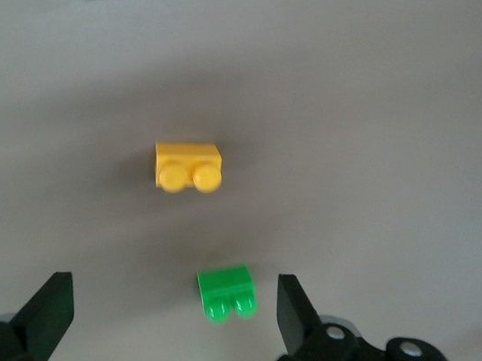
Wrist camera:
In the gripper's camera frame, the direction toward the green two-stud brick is down.
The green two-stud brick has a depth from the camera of 15.7 inches.
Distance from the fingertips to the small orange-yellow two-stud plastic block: 6.6 inches.
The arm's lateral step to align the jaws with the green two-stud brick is 1.7 inches right.
